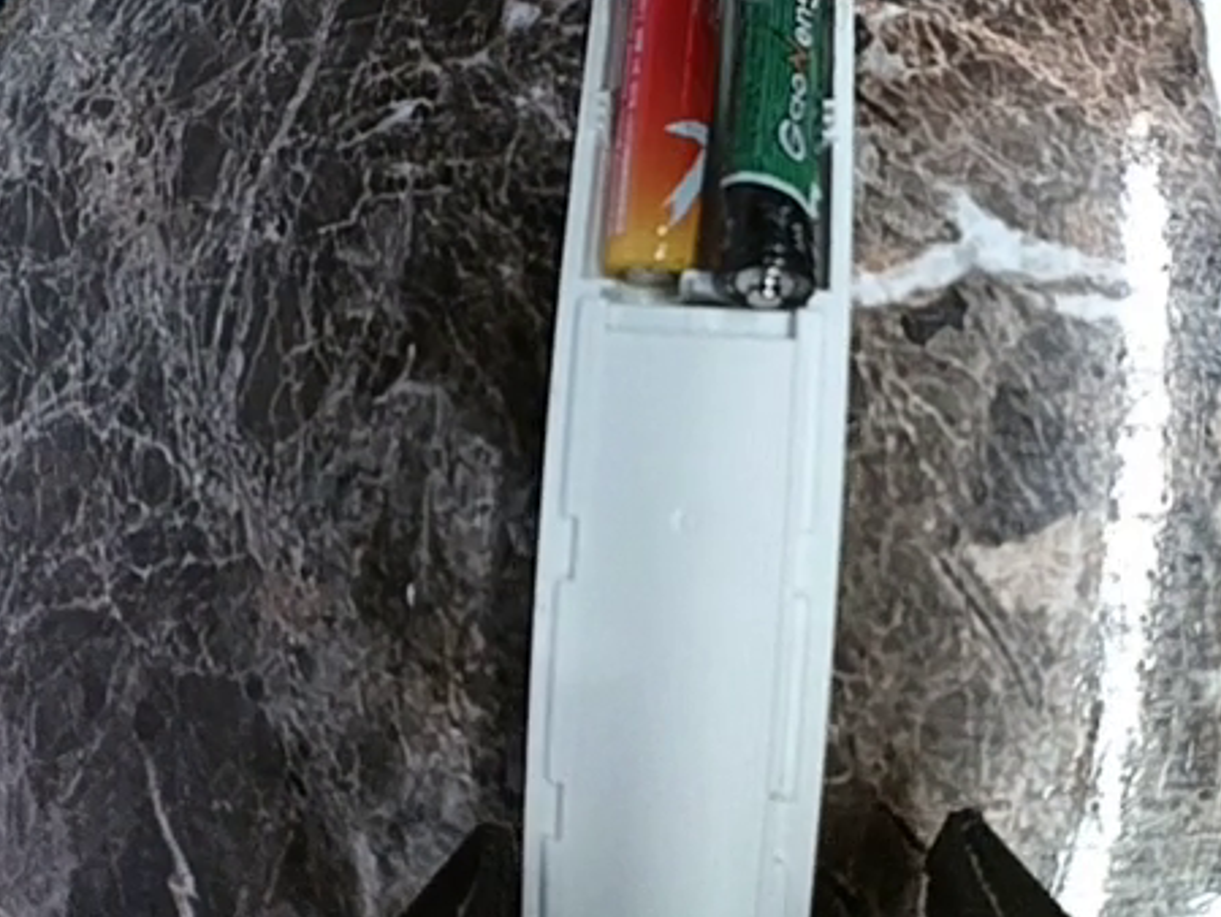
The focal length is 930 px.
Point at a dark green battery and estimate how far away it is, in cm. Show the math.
Position in the image: (769, 188)
Edge pixels: (714, 145), (820, 151)
Size in pixels = √((820 - 714)² + (151 - 145)²) = 106 px
Actual size ≈ 1.0 cm
Distance = focal length × actual size / size in pixels = 930 × 1.0 / 106 = 8.8 cm
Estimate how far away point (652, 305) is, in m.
0.087
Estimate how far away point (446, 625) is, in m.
0.110
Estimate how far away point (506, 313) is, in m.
0.115
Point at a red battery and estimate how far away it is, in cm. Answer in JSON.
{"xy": [666, 74], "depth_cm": 9.3}
